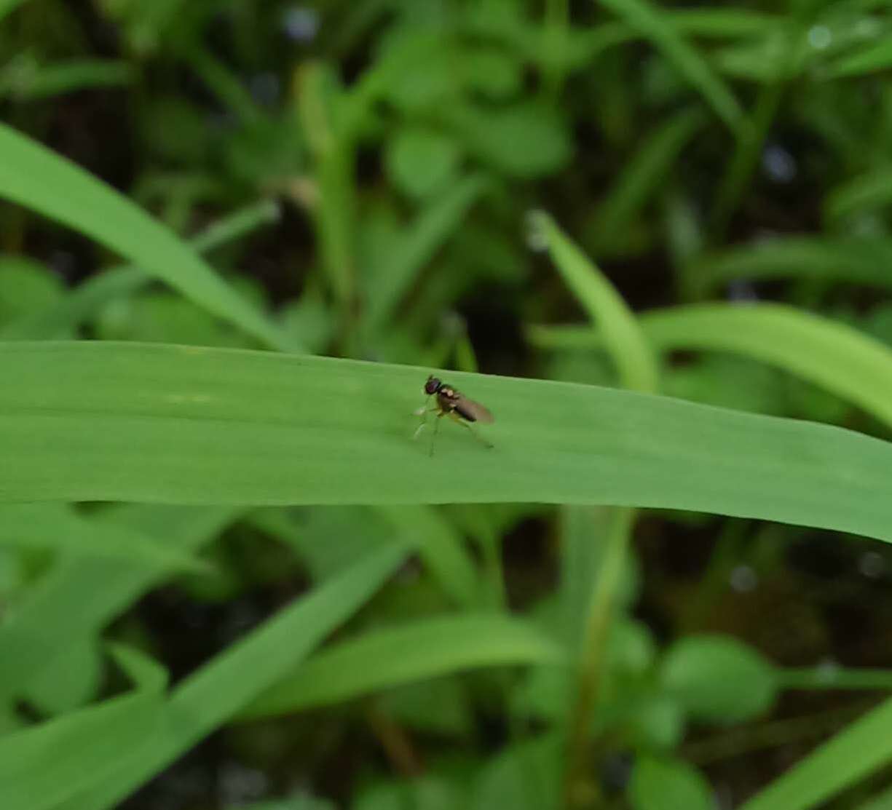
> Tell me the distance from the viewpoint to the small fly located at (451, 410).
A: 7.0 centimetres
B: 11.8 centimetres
B: 11.8 centimetres
